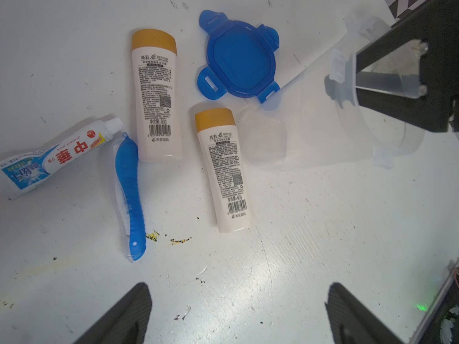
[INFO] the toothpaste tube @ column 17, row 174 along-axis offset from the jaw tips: 8.7 cm.
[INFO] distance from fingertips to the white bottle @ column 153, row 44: 20.7 cm.
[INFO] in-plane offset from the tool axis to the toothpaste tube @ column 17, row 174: Left 17.1 cm, up 0.8 cm.
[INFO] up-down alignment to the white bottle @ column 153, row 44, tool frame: Up 9.8 cm.
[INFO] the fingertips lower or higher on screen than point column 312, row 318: Higher.
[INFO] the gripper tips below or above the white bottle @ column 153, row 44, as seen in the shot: Below.
